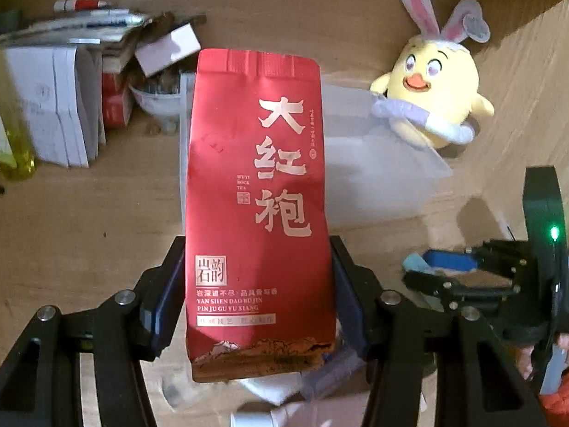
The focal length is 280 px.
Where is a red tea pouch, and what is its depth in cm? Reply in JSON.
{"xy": [257, 260], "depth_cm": 9.3}
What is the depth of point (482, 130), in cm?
35.2
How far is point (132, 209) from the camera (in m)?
0.239
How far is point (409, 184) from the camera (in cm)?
23.4
